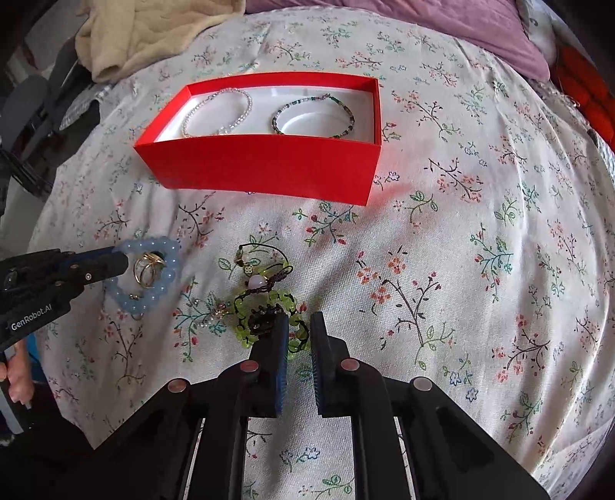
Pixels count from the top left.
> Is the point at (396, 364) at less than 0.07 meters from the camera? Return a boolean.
False
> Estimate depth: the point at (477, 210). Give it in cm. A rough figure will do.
About 14 centimeters.
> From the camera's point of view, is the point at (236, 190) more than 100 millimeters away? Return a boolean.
True
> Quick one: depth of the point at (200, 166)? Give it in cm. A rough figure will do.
About 15 centimeters.
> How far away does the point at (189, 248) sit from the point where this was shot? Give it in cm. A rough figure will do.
About 16 centimeters.
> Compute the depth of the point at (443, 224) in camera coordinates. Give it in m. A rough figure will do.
About 0.14 meters.
